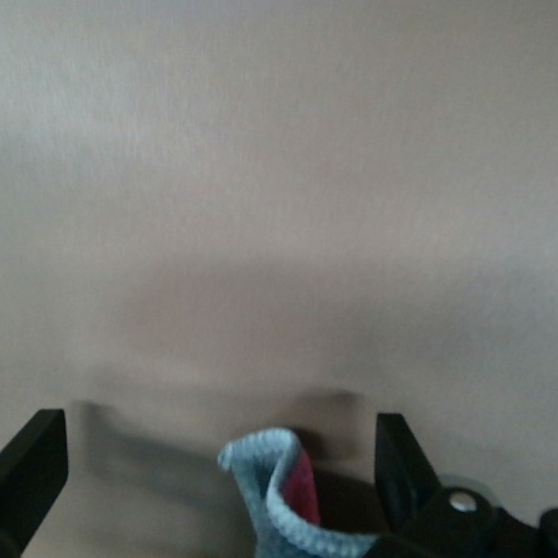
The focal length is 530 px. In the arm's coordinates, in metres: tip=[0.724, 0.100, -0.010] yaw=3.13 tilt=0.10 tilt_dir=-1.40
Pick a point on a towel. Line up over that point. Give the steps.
Towel: pixel (274, 509)
Where the gripper would land: (226, 425)
Error right in the image ≈ 0.015 m
Error up in the image ≈ -0.007 m
Image right, in the arm's axes = (cos(yaw), sin(yaw)) = (cos(3.13), sin(3.13)) = (-1.000, 0.012)
Image up, in the arm's axes = (-sin(yaw), cos(yaw)) = (-0.012, -1.000)
Move = error right × image right + error up × image up = 0.015 × (-1.000, 0.012) + (-0.007) × (-0.012, -1.000) = (-0.015, 0.007) m
New position = tip + move = (0.724, 0.100) + (-0.015, 0.007) = (0.709, 0.107) m
Distance to move = √((-0.015)² + 0.007²) = 0.017 m
Already lined up (within 0.02 m)? 0.017 < 0.02, so yes
